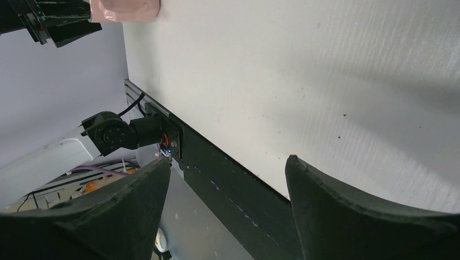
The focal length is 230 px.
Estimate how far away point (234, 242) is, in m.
0.38
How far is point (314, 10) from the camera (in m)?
0.18
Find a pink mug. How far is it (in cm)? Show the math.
Position in the image: (120, 11)
Endpoints: (91, 11), (158, 11)
Apparent span = 158 - 91 = 67 px
Actual span ≈ 10.7 cm
Depth = focal length * actual span / apparent span = 230 * 10.7 / 67 = 36.7 cm
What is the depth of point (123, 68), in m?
0.72
